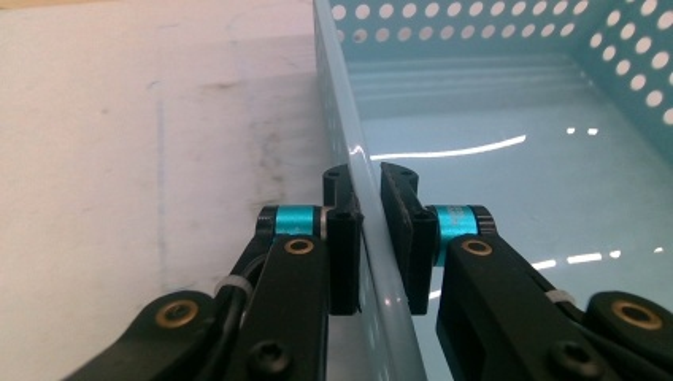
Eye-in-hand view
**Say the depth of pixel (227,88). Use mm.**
Close to 228 mm.

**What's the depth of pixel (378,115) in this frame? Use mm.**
Maybe 218 mm.

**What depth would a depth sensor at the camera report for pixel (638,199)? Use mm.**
189 mm, roughly.

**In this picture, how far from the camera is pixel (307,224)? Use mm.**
I'd say 86 mm.

